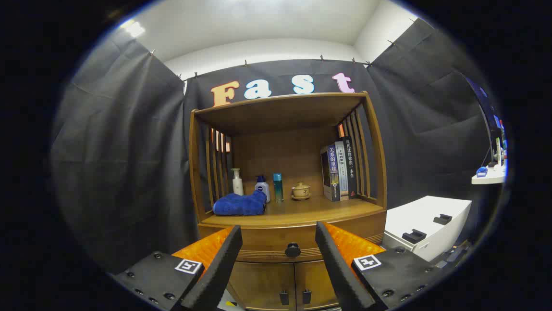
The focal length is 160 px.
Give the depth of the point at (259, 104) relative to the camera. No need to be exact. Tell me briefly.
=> That's 45 centimetres.
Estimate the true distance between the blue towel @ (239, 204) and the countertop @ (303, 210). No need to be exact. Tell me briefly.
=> Approximately 22 centimetres.
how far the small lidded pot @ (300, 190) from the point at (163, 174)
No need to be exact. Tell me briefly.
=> Approximately 101 centimetres.
